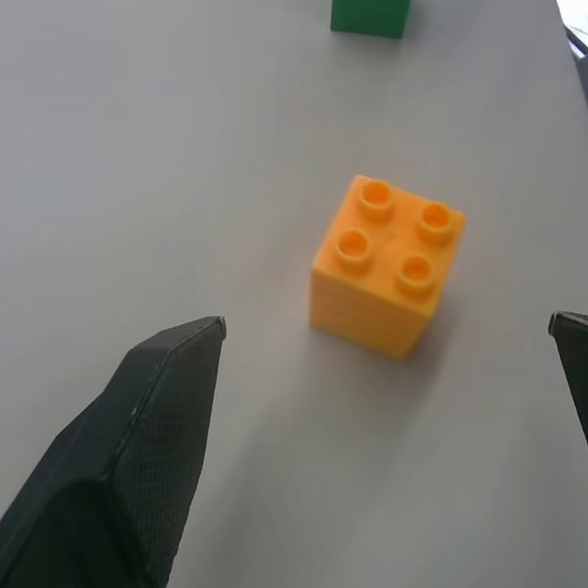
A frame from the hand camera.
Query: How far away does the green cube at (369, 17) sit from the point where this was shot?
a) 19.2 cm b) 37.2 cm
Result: a)
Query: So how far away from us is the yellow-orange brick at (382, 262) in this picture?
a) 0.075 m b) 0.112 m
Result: b)
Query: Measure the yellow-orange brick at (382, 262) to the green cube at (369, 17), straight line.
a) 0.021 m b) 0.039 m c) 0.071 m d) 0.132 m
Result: d)
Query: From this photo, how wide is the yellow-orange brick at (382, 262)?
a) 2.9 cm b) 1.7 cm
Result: a)
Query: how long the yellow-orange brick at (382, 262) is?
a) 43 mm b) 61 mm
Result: a)
